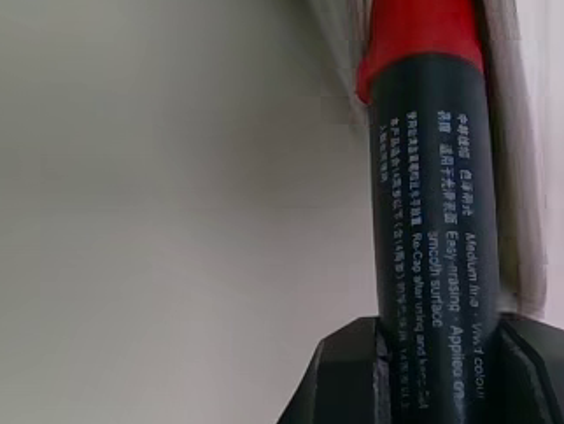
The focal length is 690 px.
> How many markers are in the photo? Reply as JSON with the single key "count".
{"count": 1}
> How far is the spot at pixel x=484, y=98 from me, looking through this camera (mm)? A rough figure will do.
95 mm
> How far is the spot at pixel x=442, y=207 from me, looking through this camera (mm)? A rough figure will do.
85 mm
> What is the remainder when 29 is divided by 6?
The remainder is 5, since 6 times 4 is 24 and 29 minus 24 is 5.
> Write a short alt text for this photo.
A dark marker with a red end and pale printed text, close to the black jaws of a gripper.
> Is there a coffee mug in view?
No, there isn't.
